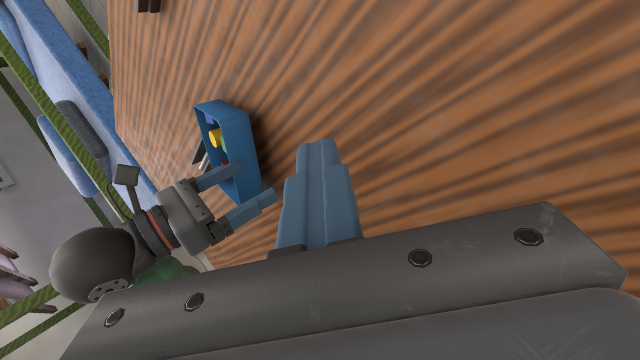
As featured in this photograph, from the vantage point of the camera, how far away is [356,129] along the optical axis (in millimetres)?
361

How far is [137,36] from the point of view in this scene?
24.42 inches

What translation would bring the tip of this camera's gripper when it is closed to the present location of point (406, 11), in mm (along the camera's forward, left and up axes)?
(111, -80, 143)

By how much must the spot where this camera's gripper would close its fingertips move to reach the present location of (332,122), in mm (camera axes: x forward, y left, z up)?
(229, -17, 65)

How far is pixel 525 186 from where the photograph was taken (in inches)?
10.51

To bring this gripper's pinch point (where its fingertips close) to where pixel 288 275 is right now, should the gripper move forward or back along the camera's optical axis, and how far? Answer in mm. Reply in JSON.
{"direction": "back", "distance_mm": 89}

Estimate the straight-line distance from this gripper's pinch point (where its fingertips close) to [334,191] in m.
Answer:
0.050

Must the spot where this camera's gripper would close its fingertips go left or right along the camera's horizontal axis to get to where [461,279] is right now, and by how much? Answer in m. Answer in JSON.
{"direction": "right", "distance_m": 0.026}

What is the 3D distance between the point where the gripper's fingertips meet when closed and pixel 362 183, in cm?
25.3

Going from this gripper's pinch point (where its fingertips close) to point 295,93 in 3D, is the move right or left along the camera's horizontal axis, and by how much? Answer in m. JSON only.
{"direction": "left", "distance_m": 0.034}

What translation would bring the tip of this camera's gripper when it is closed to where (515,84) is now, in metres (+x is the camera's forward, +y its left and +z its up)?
(0.084, -0.162, 0.067)

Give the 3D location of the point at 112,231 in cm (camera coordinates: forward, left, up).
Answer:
(34.2, 24.9, -6.2)

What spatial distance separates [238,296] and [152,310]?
2.2 centimetres

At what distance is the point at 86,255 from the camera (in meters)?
0.309

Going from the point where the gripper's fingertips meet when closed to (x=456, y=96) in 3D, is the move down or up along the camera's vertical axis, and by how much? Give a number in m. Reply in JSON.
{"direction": "up", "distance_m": 0.067}

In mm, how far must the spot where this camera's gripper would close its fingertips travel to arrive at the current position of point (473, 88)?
187

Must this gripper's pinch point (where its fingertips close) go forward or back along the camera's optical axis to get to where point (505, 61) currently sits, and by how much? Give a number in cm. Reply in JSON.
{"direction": "forward", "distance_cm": 8.1}

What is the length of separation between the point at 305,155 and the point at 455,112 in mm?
205

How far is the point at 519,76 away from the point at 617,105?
0.066 m

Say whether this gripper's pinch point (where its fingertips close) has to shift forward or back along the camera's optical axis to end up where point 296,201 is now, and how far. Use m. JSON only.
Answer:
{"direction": "back", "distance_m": 0.045}
